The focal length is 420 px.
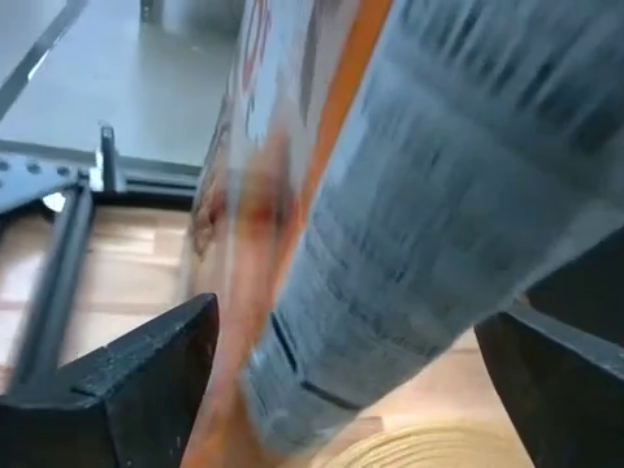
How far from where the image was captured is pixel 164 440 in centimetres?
7.7

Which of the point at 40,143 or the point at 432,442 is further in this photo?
the point at 40,143

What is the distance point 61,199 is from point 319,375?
0.313 metres

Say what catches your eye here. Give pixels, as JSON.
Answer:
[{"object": "cereal box", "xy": [437, 195]}]

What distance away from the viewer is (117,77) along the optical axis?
2156mm

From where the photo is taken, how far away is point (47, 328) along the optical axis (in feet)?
0.811

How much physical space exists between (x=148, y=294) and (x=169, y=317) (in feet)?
0.761

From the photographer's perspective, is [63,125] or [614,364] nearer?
[614,364]

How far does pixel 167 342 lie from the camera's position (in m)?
0.076

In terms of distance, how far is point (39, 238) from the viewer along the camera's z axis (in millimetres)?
307

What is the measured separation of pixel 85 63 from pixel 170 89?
447 millimetres

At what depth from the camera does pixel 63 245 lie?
0.290 metres

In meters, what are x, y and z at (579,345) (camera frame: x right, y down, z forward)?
(0.048, 0.020, 0.075)

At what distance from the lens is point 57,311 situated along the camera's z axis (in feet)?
0.838

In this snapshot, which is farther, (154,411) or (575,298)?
(575,298)

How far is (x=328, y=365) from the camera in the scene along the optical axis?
2.73 inches

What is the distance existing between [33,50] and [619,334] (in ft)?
8.655

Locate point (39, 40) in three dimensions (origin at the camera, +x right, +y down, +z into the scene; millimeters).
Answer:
(-1428, -1011, 2187)
